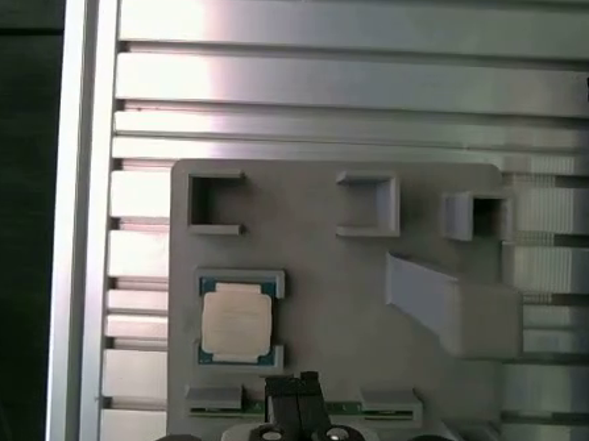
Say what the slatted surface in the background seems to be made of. Shiny metal, likely aluminium
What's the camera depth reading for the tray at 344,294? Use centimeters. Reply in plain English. Close to 34.8 centimetres.
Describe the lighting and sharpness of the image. Dim and slightly soft, with bright glare on the metal
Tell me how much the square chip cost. I can't tell the chip's price from a photo.
